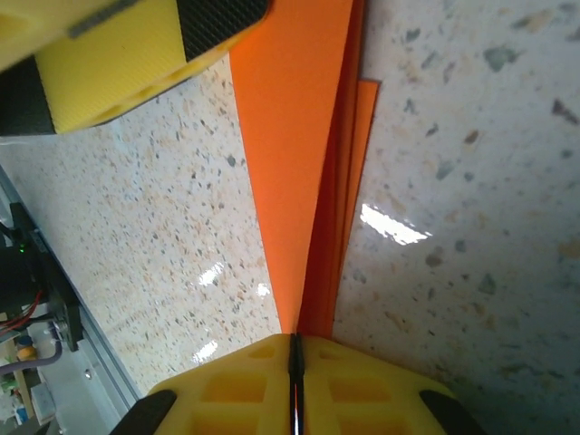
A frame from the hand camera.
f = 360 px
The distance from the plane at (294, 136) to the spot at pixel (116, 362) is 0.254 m.
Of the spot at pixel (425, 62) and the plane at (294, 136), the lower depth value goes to the spot at pixel (425, 62).
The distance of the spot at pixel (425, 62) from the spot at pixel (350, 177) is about 0.025 m.
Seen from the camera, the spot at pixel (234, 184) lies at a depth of 0.106 m.
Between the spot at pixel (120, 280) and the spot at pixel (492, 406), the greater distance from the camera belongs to the spot at pixel (120, 280).
